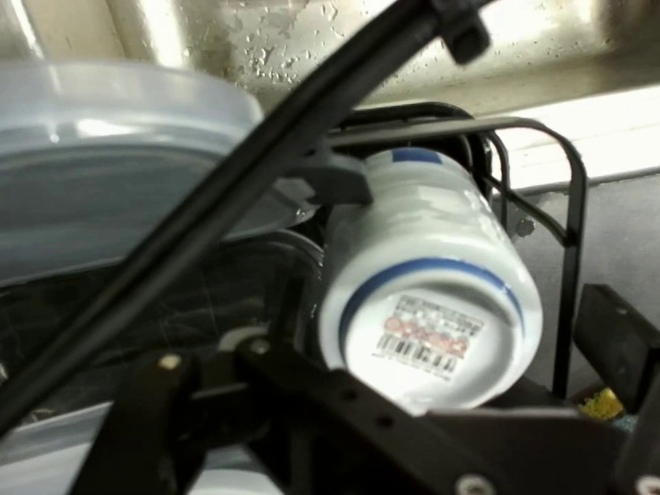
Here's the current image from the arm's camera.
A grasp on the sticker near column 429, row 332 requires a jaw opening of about 28 millimetres.
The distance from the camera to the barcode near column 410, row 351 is 157 millimetres.
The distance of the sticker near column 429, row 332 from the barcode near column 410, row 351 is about 9 millimetres.
